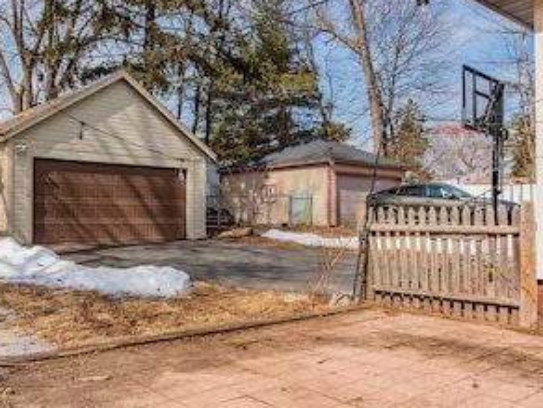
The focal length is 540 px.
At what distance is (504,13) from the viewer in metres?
6.49

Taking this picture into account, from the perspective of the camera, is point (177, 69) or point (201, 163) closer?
point (201, 163)

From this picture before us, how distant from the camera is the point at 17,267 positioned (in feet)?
28.3

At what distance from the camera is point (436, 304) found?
6.10 m

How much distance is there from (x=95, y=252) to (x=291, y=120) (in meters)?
19.6

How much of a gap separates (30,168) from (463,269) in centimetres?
1137

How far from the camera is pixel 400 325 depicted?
555 centimetres

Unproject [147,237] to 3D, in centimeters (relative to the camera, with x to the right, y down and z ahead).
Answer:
(-372, 100, 1577)

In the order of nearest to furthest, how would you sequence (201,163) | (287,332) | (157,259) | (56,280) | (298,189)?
(287,332) → (56,280) → (157,259) → (201,163) → (298,189)

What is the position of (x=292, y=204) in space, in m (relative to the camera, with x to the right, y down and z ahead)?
(0.75, 0.01, 21.63)

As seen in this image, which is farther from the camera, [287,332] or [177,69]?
[177,69]

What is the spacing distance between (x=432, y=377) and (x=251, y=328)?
1.87 meters

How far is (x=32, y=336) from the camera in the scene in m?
4.81

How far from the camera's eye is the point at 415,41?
2652 cm

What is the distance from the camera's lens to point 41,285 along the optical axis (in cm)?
766

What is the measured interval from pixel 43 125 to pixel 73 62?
355 inches

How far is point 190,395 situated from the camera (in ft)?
10.7

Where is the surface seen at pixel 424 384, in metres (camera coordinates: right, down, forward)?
(0.98, 1.18, 3.64)

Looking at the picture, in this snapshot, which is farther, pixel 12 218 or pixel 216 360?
pixel 12 218

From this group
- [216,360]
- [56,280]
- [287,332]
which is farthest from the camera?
[56,280]

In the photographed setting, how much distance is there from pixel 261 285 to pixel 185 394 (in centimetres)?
495

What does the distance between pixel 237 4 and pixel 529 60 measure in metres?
12.3

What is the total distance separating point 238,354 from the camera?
4.24 m
